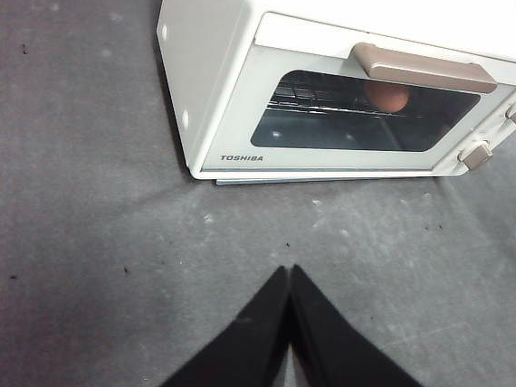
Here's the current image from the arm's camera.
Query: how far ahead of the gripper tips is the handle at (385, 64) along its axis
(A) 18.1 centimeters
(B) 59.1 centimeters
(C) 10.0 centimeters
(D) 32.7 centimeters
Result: (A) 18.1 centimeters
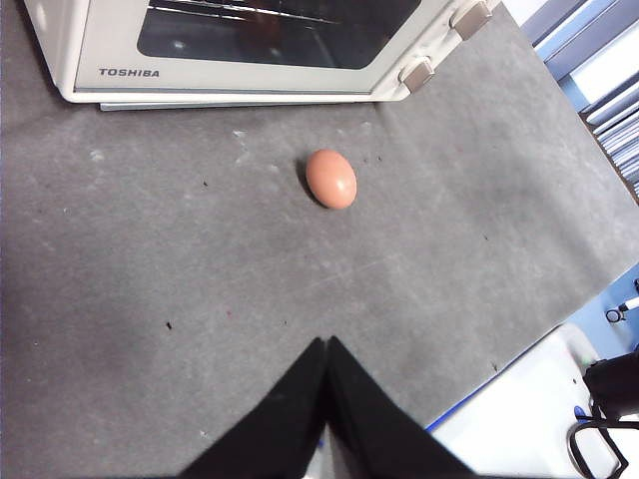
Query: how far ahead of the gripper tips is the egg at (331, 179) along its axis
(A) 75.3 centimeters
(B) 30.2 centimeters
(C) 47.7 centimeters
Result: (B) 30.2 centimeters
